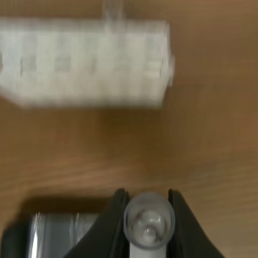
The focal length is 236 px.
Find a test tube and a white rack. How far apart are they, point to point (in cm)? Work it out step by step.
Test tube: at (148, 222), depth: about 7.0 cm
White rack: at (74, 60), depth: about 22.1 cm
Gap across the image: about 11.7 cm
Depth gap = 22.1 - 7.0 = 15.1 cm
Straight-line distance = sqrt(gap across the image^2 + depth gap^2) = sqrt(11.7^2 + 15.1^2) = 19.1 cm
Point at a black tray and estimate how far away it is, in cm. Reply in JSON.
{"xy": [16, 240], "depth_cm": 25.4}
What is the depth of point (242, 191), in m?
0.298
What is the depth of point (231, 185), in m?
0.298
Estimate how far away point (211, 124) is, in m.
0.311
